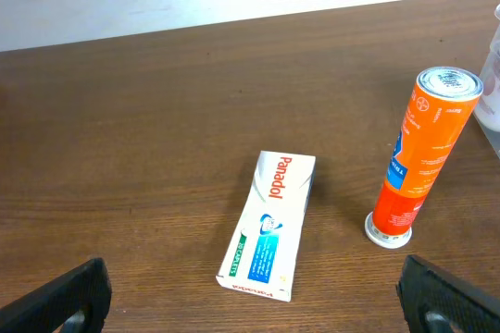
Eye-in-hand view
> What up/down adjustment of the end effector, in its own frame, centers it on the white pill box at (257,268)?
down: 7.9 centimeters
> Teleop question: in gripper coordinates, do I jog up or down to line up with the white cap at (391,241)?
down
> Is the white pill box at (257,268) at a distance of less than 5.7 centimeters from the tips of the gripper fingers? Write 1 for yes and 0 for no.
0
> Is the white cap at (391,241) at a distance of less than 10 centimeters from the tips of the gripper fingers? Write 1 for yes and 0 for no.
0
